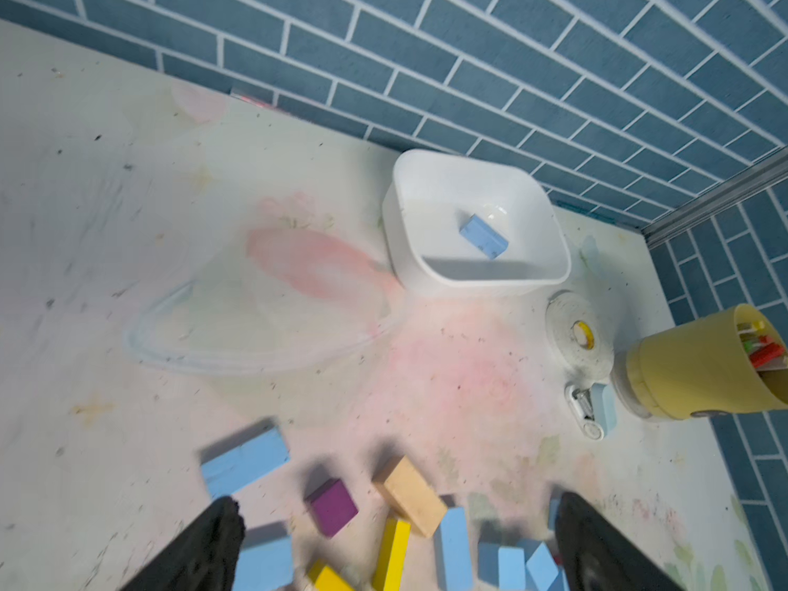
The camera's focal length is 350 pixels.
Query: How far in the gripper's pointing direction does the purple cube near (332, 506) lie beyond the fingertips? Give it in millimeters. Roughly is fine. Use a full sentence.
Result: Counting only the direction the gripper points, the purple cube near (332, 506) is ahead of the jaw tips by 115 mm.
Query: Teleop check: in the wrist view, should I jog up or down to line up with the purple cube near (332, 506), and how far? Give it in millimeters. Roughly is fine. Use a full sentence.
Result: In the gripper's frame, the purple cube near (332, 506)'s up/down displacement from the approach line is 171 mm down.
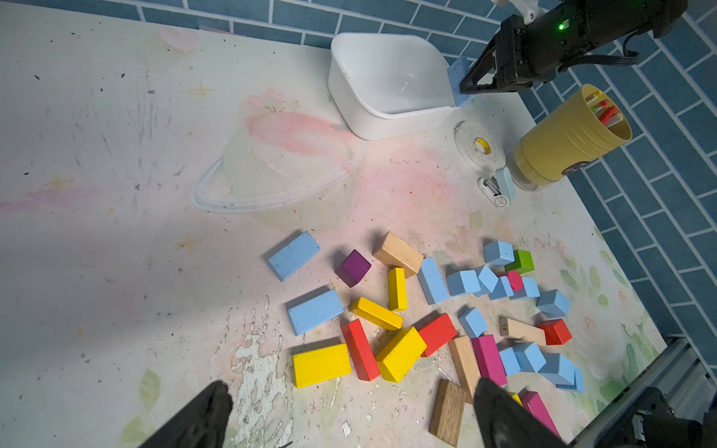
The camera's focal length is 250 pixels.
Query: How far in the gripper's pointing direction does the purple cube near (354, 268) lie beyond the fingertips? Give it in millimeters. Roughly is fine. Use a full sentence.
Result: Counting only the direction the gripper points, the purple cube near (354, 268) is ahead of the jaw tips by 197 mm.
